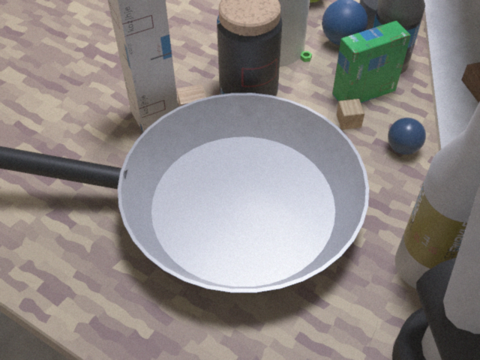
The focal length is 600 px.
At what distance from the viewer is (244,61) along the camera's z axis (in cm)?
63.4

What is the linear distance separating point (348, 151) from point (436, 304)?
21.4cm

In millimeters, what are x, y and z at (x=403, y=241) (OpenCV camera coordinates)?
(148, 56, 541)

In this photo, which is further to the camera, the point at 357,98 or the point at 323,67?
the point at 323,67

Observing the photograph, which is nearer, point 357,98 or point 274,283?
point 274,283

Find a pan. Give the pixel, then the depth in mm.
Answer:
[231,190], 619 mm

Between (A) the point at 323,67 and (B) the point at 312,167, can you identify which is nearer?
(B) the point at 312,167

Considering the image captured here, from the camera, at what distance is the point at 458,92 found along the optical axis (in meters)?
0.699

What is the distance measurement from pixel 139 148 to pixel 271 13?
0.634ft

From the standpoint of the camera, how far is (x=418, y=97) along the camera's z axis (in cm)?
70.7

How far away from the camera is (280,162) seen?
0.642m

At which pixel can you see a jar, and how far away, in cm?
(249, 46), 61.7 cm

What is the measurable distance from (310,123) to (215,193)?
126 mm

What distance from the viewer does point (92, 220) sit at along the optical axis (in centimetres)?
60.1

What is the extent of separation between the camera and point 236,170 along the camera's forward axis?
0.635 metres

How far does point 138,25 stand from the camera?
0.564m

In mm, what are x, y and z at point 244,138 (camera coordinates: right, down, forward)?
(5, -46, 664)

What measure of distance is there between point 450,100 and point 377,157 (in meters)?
0.122

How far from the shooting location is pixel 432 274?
43.7cm
